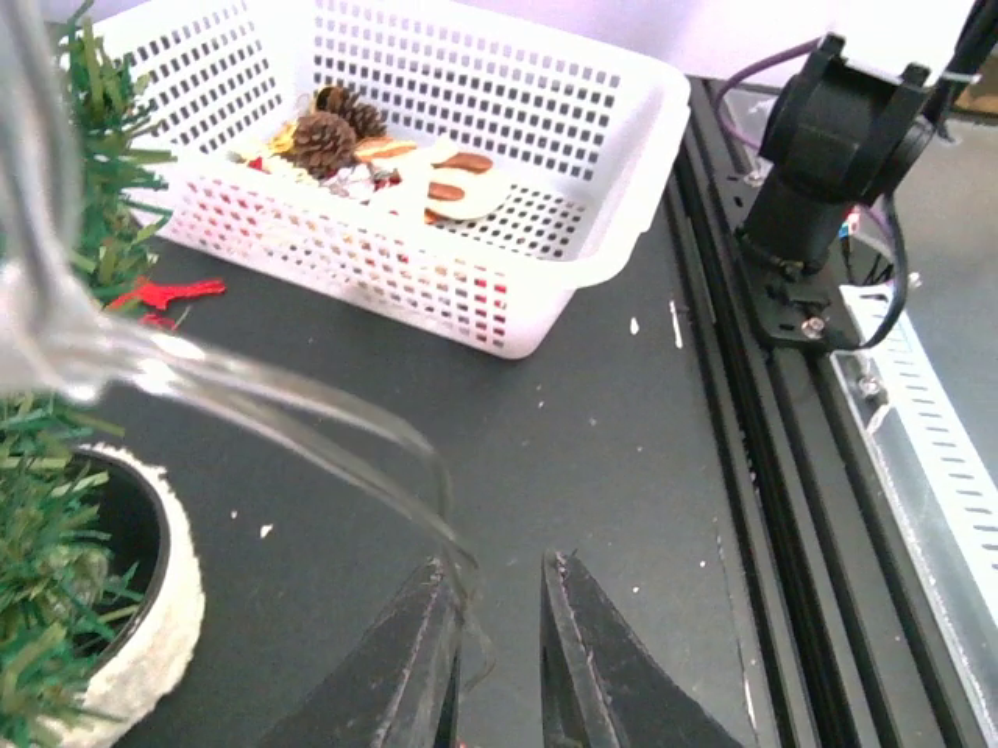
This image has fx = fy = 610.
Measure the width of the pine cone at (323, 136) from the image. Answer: approximately 4.2 centimetres
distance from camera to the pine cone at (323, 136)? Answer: approximately 44.0 centimetres
